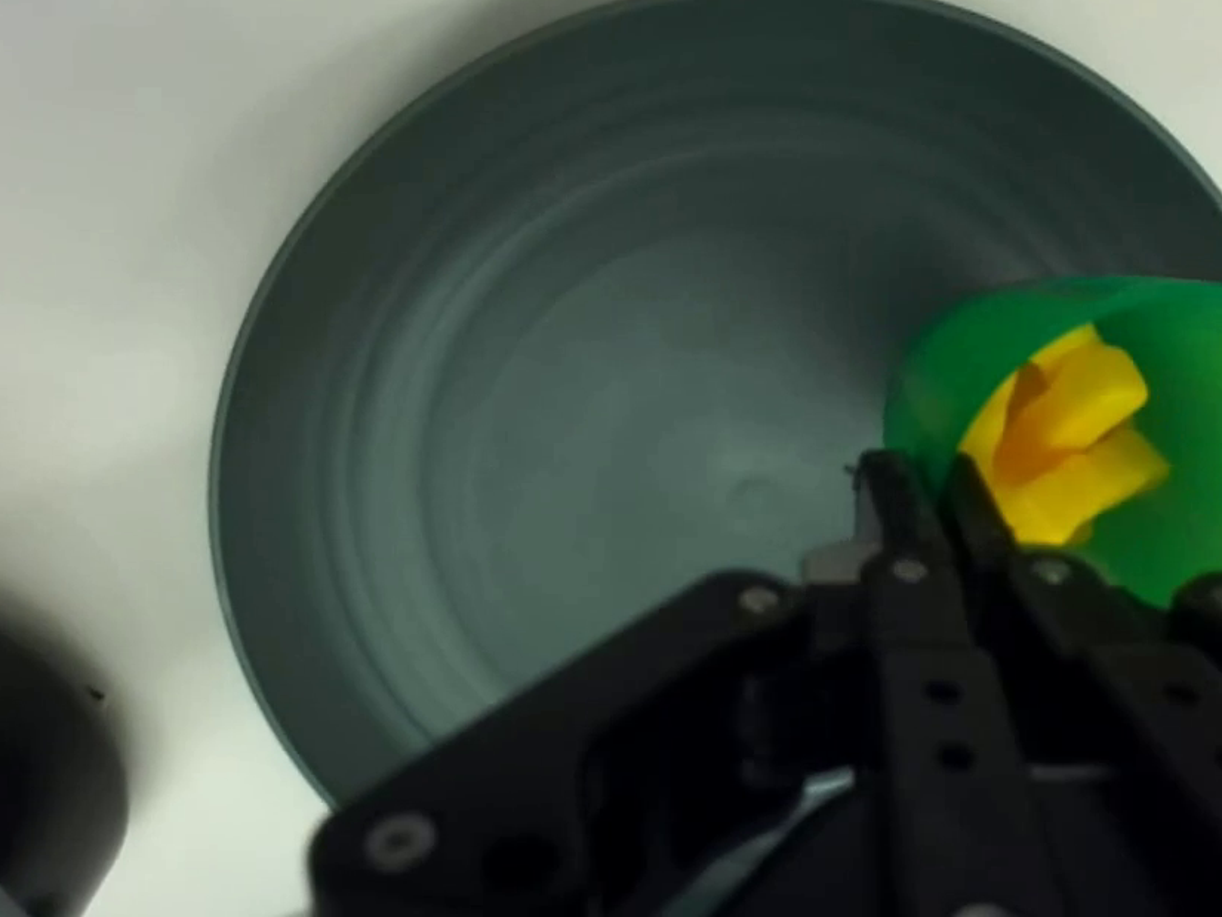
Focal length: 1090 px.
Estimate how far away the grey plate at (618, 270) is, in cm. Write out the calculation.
Actual size ≈ 21.5 cm
Edges: (219, 566), (1065, 58)
Size in the image = sqrt((1065 - 219)^2 + (566 - 58)^2) = 987 px
Distance = focal length * actual size / size in the image = 1090 * 21.5 / 987 = 23.7 cm
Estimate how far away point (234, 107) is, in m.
0.248
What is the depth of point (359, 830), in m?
0.087
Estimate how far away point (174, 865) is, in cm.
31.6
